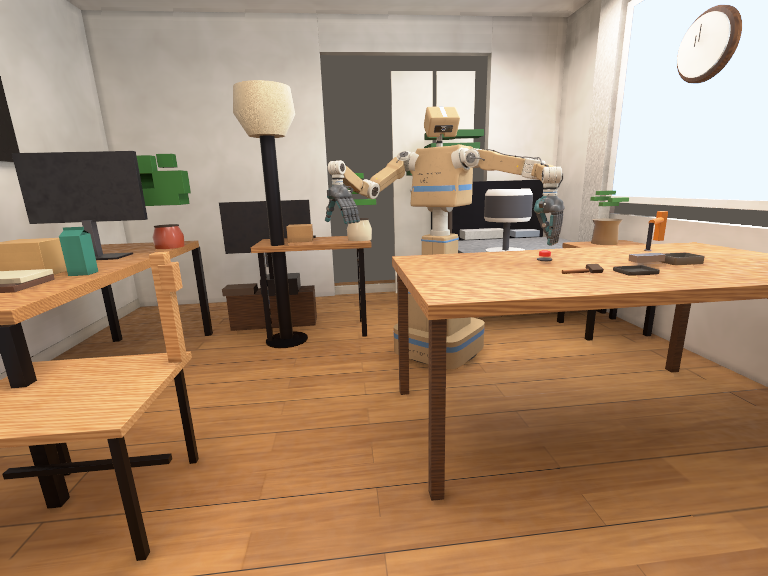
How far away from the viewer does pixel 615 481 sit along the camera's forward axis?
150.2cm

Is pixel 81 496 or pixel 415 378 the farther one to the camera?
pixel 415 378

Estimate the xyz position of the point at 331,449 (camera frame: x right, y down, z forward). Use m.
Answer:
(-0.234, 0.721, 1.733)

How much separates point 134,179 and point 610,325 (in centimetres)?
347.2

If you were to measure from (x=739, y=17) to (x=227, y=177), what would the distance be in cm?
382.1

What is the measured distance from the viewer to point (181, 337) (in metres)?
1.49

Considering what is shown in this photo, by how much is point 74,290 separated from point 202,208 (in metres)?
2.44

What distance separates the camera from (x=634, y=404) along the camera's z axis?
2010 mm

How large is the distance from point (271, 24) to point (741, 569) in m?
4.49

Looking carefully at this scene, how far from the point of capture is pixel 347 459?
1667 millimetres

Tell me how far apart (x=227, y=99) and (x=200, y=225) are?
3.994 ft

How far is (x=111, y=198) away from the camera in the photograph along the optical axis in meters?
2.20

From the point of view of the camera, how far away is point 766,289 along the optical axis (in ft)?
4.34

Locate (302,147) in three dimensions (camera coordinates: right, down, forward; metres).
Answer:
(-0.795, -1.370, 3.785)

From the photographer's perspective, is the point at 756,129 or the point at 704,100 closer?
the point at 756,129

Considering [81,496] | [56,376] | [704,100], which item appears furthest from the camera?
[704,100]

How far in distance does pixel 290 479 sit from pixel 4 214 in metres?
2.54

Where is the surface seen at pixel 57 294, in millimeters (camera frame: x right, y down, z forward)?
(-1251, 25, 1487)

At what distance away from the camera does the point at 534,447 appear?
1.71 metres

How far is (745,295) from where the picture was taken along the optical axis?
1319mm

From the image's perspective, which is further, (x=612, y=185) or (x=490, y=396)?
(x=612, y=185)

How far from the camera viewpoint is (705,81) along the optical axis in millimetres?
2327

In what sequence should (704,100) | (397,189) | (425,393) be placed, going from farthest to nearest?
(397,189)
(704,100)
(425,393)
